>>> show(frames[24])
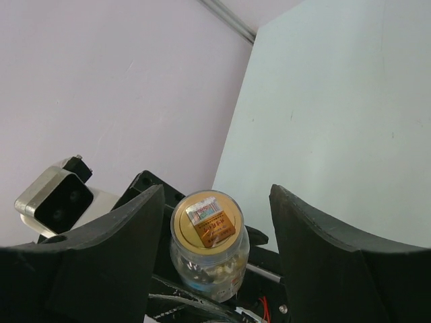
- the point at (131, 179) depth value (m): 0.704
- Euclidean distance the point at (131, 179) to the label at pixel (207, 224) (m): 0.600
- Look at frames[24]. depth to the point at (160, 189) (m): 0.145
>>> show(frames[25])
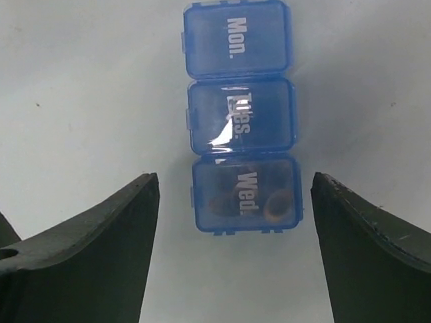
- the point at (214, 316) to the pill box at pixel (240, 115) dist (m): 0.089
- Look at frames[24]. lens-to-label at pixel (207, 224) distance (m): 0.149
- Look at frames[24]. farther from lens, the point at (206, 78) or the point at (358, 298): point at (206, 78)
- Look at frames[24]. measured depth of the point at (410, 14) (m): 0.477
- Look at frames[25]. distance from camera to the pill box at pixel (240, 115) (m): 0.145
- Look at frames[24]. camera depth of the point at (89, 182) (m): 0.645
